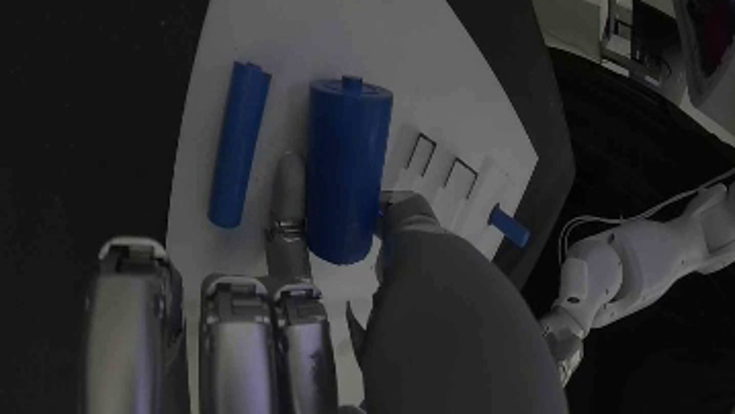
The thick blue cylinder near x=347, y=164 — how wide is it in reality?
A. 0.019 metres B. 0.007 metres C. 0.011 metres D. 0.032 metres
D.
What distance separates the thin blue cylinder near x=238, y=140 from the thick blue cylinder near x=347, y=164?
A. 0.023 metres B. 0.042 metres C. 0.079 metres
B.
